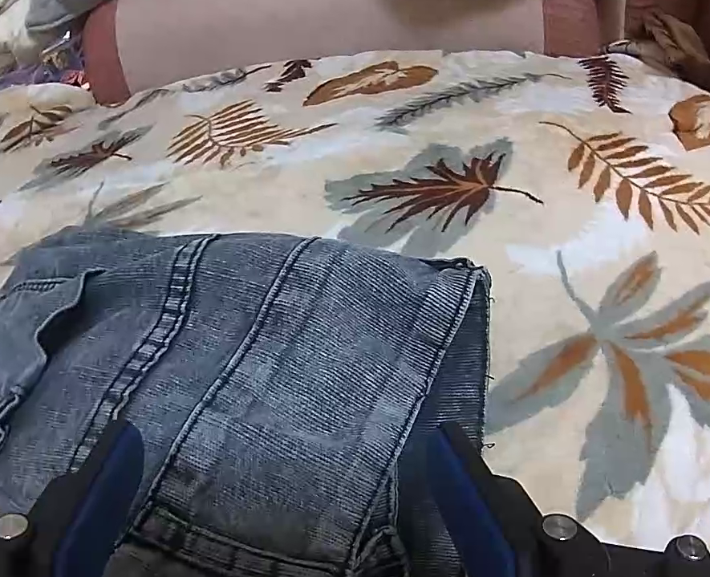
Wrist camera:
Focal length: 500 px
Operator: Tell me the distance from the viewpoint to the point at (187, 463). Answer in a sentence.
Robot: From the lens, the point at (187, 463) is about 144 millimeters away.
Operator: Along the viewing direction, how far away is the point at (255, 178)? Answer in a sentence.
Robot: The range from the camera to the point at (255, 178) is 376 millimeters.
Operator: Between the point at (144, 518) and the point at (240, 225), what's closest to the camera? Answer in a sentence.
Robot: Of the point at (240, 225) and the point at (144, 518), the one nearer the lens is the point at (144, 518).
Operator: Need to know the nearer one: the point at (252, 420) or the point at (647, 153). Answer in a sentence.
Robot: Between the point at (252, 420) and the point at (647, 153), the one that comes first in depth is the point at (252, 420).
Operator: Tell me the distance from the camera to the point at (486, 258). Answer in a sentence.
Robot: The point at (486, 258) sits 274 millimeters from the camera.
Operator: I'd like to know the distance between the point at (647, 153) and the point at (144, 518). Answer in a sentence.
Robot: The estimated distance from the point at (144, 518) to the point at (647, 153) is 429 millimeters.
